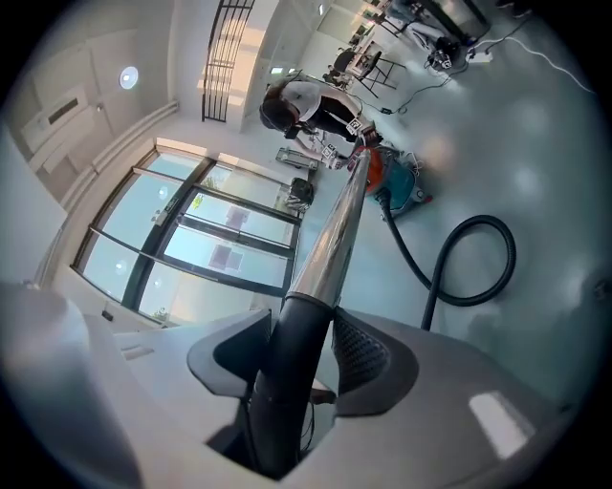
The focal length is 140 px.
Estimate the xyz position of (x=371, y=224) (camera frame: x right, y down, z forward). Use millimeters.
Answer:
(540, -119, 1085)

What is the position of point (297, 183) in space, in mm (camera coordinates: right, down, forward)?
(-111, -1150, 2859)

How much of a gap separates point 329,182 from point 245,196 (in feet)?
5.620

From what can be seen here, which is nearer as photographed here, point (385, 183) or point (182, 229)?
point (385, 183)

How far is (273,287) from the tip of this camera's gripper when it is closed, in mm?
2426

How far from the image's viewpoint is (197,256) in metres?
2.049

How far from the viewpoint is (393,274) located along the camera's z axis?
77.0 cm

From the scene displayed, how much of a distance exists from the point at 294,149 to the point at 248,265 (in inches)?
120.85

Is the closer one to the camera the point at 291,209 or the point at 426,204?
the point at 426,204

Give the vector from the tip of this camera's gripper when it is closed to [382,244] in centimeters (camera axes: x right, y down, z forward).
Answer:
(55.2, -2.5, 81.4)

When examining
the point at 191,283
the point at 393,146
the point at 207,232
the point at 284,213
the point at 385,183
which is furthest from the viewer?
the point at 284,213

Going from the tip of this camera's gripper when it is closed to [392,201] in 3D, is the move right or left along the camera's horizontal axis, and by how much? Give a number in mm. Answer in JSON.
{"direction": "right", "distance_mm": 519}

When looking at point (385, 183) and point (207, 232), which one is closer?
point (385, 183)

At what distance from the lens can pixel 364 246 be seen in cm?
108.7

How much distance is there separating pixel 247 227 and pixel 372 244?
2227 mm

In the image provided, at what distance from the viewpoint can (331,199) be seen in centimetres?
202.9

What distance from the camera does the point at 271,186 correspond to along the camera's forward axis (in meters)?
3.178

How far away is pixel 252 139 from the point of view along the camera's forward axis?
10.324ft

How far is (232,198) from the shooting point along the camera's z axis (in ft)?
8.666

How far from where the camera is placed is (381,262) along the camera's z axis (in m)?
0.893

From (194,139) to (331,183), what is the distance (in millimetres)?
3314

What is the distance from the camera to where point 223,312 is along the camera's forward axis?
1.905 metres

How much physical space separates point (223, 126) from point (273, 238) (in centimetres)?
332.4

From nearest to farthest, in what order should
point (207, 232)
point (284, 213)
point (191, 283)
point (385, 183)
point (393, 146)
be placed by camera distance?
point (385, 183) → point (393, 146) → point (191, 283) → point (207, 232) → point (284, 213)

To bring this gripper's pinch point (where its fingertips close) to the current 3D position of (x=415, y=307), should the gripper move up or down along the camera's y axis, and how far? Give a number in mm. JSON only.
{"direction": "down", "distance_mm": 281}

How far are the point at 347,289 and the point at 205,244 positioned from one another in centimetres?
228.5

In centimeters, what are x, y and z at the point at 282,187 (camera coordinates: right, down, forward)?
(-48.9, -123.8, 330.4)
